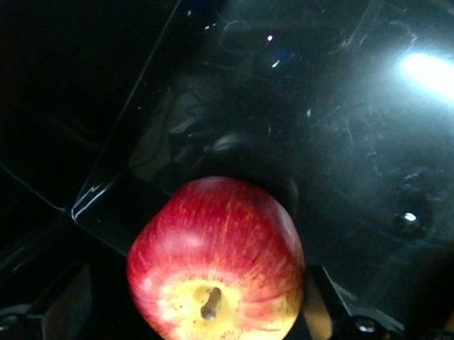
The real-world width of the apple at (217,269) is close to 2.7 inches.
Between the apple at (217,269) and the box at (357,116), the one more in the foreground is the apple.
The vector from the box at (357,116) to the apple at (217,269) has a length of 3.8 inches.
